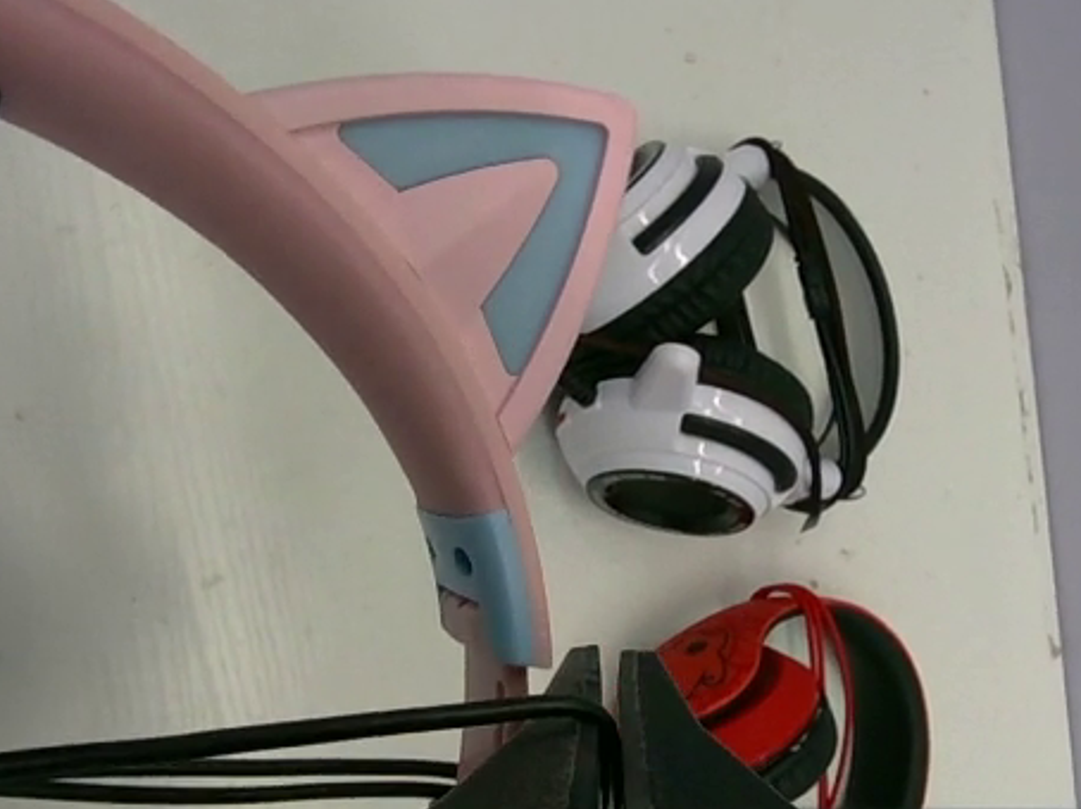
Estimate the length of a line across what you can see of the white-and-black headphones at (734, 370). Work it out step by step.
True span ≈ 16.1 cm
Edges: (681, 532), (800, 172)
Span in the image = sqrt((800 - 681)^2 + (532 - 172)^2) = 379 px
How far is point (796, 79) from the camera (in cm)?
46.5
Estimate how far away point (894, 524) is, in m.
0.505
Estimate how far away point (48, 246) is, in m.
0.293
